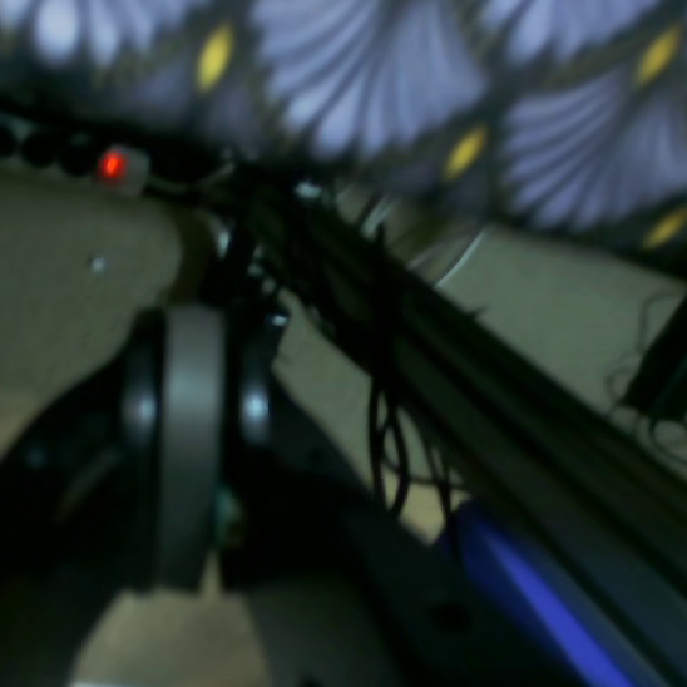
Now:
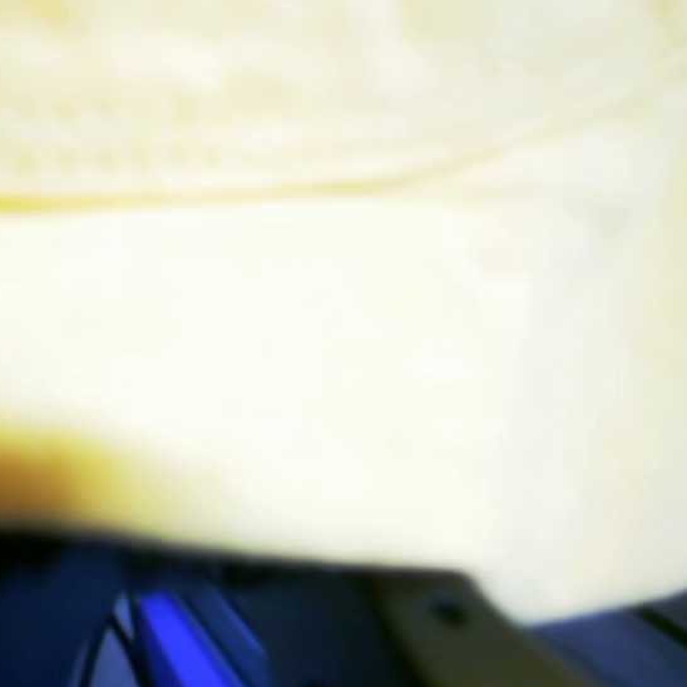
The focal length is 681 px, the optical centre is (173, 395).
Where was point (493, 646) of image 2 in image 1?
on the gripper
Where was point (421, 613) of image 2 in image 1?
on the gripper
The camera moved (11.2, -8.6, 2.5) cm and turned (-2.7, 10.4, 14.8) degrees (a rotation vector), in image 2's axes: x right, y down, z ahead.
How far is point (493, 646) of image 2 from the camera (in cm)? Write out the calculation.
Same point in image 1: it moves with the camera, so can't triangulate
Estimated depth ≈ 6.3 cm
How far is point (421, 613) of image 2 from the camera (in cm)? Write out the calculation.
Same point in image 1: it moves with the camera, so can't triangulate
Estimated depth ≈ 6.7 cm
